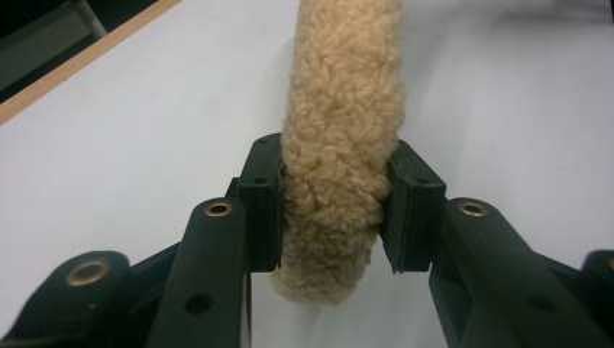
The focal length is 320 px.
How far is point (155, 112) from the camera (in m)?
0.297
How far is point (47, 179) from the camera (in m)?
0.255
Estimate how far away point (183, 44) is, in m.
0.393
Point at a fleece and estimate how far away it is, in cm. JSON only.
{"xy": [341, 131], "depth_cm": 9.1}
